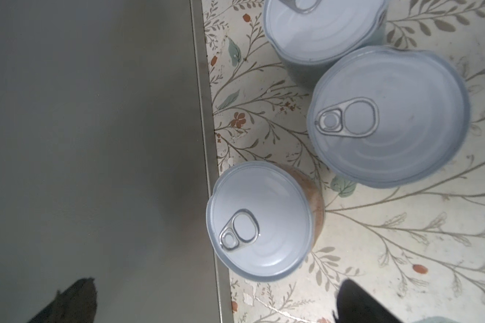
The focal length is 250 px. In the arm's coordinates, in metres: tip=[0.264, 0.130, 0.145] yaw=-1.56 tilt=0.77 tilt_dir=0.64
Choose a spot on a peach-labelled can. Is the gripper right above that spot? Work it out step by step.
Peach-labelled can: at (259, 220)
Spot straight below the gripper: (271, 249)
Offset right in the image ≈ -0.008 m
Offset up in the image ≈ 0.017 m
Image right, in the arm's axes = (cos(yaw), sin(yaw)) = (cos(-1.56), sin(-1.56)) = (0.011, -1.000)
Image up, in the arm's axes = (-sin(yaw), cos(yaw)) = (1.000, 0.011)
Move = offset right · image right + offset up · image up = -0.008 · (0.011, -1.000) + 0.017 · (1.000, 0.011) = (0.017, 0.008) m
Target = tip + move = (0.264, 0.130) + (0.017, 0.008) = (0.281, 0.138) m
Distance to move = √(0.017² + 0.008²) = 0.019 m
Lined up (within 0.02 m)? 0.019 < 0.02, so yes
